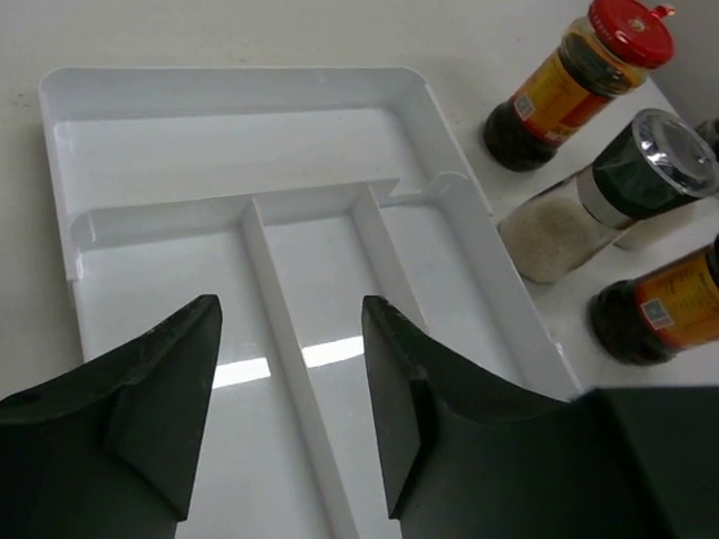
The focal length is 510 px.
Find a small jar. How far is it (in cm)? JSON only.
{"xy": [609, 48], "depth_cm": 33.2}
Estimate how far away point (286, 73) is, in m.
0.349
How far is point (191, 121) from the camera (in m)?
0.351
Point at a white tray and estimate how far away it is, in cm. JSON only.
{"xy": [293, 192], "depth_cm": 30.9}
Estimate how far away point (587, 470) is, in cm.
3.7
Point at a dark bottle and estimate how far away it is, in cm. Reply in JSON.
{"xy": [661, 314], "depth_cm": 33.5}
